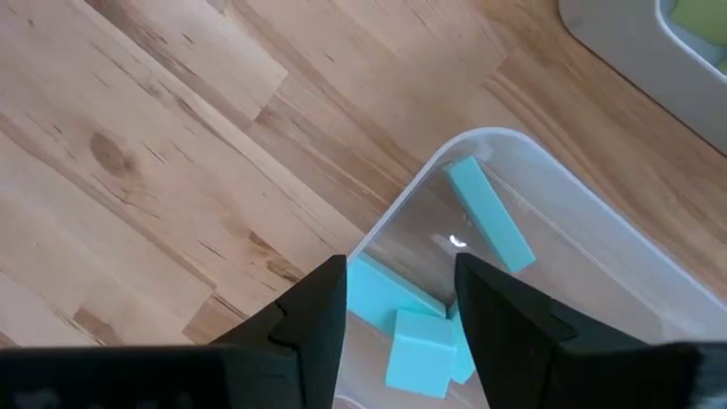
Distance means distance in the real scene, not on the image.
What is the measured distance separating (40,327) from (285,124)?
223 millimetres

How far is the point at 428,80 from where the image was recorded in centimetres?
20.4

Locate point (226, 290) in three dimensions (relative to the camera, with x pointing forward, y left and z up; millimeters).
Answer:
(234, 92, -54)

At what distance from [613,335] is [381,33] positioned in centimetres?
18.6

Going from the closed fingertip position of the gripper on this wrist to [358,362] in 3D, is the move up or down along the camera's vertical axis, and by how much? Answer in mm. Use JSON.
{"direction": "down", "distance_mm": 82}

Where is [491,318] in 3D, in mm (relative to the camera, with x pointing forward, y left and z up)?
(81, -26, -25)

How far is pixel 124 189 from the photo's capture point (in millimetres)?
228

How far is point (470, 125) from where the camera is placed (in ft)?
0.67

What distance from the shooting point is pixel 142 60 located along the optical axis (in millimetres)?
214

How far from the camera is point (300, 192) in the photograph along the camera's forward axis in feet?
0.72

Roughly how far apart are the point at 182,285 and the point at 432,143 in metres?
0.18

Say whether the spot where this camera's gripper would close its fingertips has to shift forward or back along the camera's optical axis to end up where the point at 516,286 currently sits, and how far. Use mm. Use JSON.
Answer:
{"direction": "back", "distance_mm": 28}

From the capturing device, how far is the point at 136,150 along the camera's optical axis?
0.22 metres

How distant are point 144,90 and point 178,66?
0.03 m

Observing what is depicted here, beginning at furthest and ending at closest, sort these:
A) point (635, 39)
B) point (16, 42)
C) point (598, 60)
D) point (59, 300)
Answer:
point (59, 300)
point (16, 42)
point (598, 60)
point (635, 39)

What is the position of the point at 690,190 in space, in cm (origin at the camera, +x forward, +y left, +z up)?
(20.0, -17.5, 0.8)

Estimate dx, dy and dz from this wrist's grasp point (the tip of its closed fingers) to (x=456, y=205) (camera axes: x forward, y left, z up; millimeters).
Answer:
(103, -38, 19)

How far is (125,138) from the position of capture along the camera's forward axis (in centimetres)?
22.2

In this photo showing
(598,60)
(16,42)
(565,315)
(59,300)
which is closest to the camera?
(565,315)

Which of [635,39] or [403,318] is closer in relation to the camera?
[635,39]

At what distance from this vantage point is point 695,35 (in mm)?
191

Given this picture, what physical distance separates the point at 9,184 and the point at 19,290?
0.236 ft

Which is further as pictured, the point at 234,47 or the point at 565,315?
the point at 234,47

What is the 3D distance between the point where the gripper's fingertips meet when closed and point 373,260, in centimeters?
10.4

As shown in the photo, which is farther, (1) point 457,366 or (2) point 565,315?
(1) point 457,366

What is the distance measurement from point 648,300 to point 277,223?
222 mm

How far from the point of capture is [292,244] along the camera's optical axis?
0.740 ft
